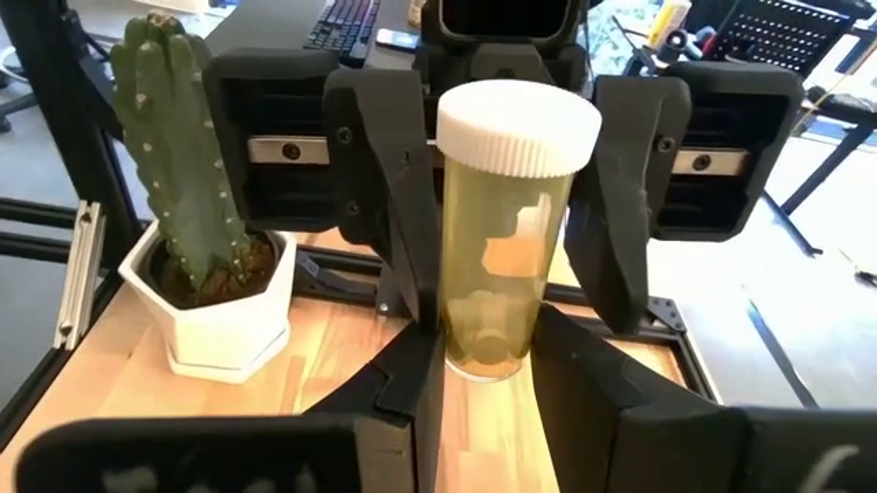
Prompt: Relative to the claw's center line in the wrist camera, how far up or down is the white cap, in millimetres?
Response: Up by 49 mm.

Prompt: Could you estimate how far the white cap is from the camera, in millimetres?
Response: 70 mm.

